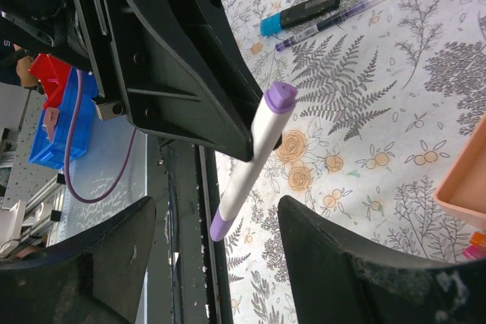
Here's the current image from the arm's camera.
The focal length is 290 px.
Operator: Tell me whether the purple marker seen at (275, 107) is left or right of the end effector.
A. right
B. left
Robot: A
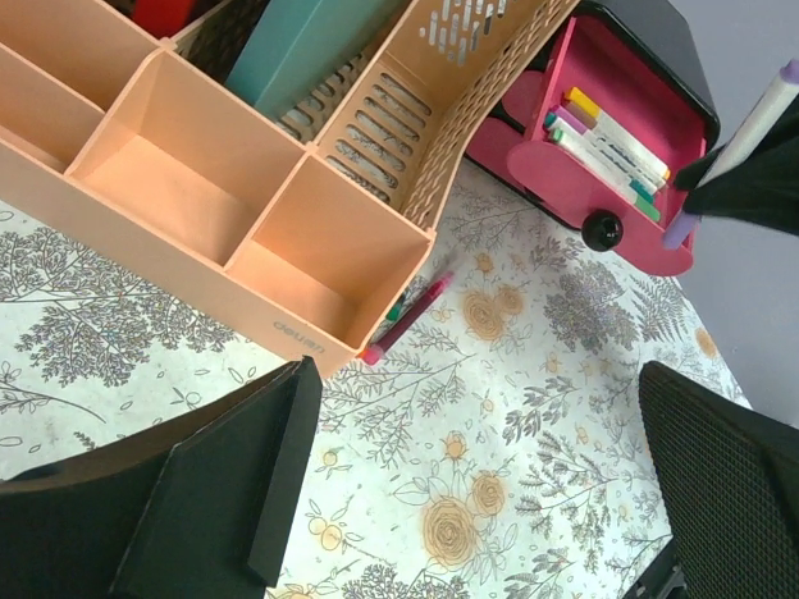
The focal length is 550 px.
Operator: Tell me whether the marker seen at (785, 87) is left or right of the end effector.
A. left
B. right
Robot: B
